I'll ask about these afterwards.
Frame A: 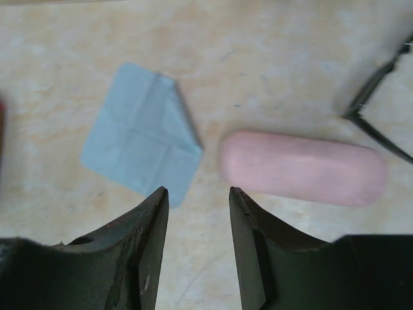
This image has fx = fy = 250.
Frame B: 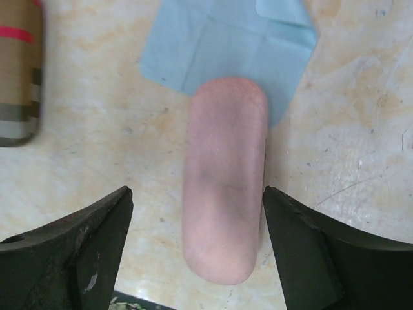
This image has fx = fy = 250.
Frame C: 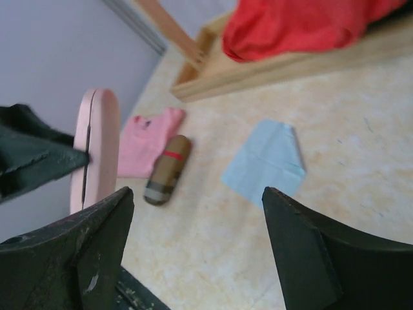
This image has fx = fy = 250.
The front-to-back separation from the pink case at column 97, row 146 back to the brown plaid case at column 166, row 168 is 27 cm.
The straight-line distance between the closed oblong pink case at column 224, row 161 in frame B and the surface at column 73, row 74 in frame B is 18 cm.
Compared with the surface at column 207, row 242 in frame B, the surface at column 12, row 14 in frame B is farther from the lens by 4 cm.
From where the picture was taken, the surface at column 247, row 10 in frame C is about 48 cm away.
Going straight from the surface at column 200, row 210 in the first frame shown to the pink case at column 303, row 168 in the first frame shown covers 12 cm.
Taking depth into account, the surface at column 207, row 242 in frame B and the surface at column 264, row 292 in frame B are 8 cm apart.
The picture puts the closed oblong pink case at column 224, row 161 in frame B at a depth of 18 cm.
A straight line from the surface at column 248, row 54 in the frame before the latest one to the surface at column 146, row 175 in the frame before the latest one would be 14 cm long.
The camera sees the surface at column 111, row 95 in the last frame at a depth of 26 cm.
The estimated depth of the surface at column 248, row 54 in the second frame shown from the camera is 21 cm.
